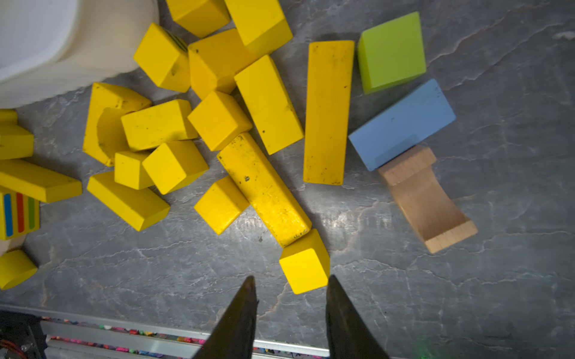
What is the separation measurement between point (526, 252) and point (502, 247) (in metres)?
0.01

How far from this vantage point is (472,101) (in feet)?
0.45

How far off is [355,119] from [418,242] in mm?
103

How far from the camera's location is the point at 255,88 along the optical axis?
14.7cm

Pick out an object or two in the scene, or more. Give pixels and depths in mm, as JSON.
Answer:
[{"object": "bare wooden arch", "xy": [426, 198], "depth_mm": 142}]

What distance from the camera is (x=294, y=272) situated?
15.2 centimetres

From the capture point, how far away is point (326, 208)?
0.556ft

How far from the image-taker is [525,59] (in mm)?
126

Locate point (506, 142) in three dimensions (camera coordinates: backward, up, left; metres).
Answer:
(-0.136, 0.020, -0.148)

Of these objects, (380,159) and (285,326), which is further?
(285,326)

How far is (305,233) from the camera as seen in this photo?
17.0 cm

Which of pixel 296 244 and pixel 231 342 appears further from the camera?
pixel 296 244

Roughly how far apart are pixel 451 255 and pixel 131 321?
34.8 centimetres

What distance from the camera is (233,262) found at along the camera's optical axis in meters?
0.20

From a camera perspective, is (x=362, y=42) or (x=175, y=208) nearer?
(x=362, y=42)

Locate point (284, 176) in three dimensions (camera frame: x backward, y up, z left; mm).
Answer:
(-171, -1, 4)

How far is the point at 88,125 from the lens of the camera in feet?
0.55

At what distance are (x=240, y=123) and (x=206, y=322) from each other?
0.683 feet
